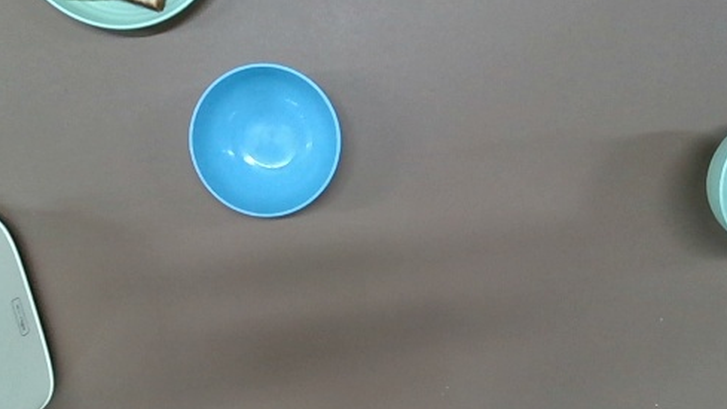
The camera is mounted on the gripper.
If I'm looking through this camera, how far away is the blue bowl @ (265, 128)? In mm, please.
547 millimeters
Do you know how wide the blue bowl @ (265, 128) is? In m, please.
0.136 meters
